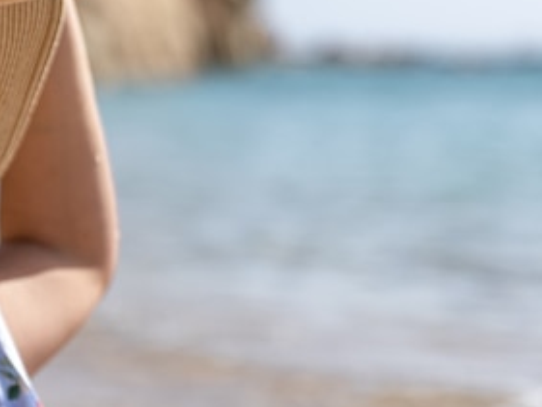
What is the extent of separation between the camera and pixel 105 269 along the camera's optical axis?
7.22 feet

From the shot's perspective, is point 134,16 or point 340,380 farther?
point 134,16

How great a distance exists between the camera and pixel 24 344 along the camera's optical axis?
211 cm

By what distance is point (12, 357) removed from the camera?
2.03 metres

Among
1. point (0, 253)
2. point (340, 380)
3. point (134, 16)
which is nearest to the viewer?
point (0, 253)

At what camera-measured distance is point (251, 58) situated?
202ft

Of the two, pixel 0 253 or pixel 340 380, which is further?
pixel 340 380

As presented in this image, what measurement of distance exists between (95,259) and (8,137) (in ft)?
0.75

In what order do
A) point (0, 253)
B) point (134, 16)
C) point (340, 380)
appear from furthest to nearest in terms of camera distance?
point (134, 16) → point (340, 380) → point (0, 253)

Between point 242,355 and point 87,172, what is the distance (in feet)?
11.9

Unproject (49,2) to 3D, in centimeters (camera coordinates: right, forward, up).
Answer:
(-28, 202, 25)

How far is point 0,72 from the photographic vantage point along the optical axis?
2.01 meters

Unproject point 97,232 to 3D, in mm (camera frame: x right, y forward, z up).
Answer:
(-235, 2187, -39)

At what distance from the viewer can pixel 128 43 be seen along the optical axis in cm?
4331

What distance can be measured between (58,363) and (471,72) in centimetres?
7046

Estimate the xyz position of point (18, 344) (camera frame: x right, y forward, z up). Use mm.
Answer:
(-329, 2098, -184)

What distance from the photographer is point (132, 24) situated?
43826 mm

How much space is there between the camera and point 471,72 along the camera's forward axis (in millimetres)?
74778

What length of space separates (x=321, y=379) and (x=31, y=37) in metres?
3.41

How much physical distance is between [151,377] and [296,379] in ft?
1.55

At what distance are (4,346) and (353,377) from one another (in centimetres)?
340

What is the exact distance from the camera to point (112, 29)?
42.6m
